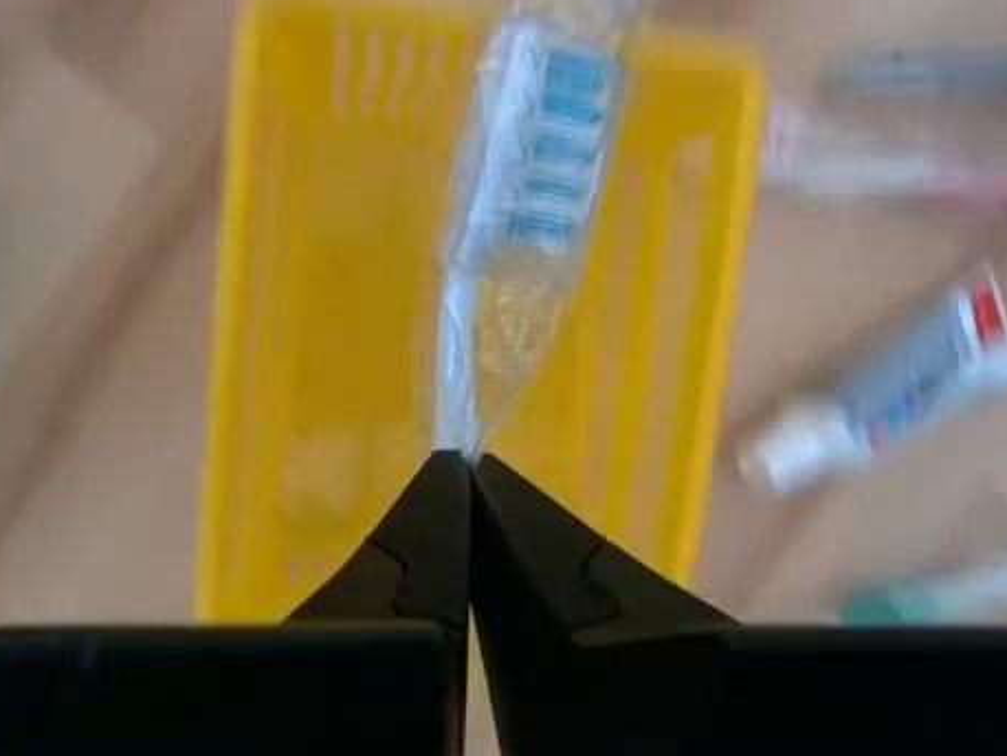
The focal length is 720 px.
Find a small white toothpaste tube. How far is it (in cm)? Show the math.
Pixel: (950, 363)
Edges: (750, 481), (1006, 323)
Apparent span = √((1006 - 750)² + (481 - 323)²) = 301 px
Physical span ≈ 10.1 cm
Depth = focal length · physical span / apparent span = 720 · 10.1 / 301 = 24.2 cm
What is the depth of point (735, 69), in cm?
15.7
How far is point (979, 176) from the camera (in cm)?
22.3
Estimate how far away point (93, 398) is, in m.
0.198
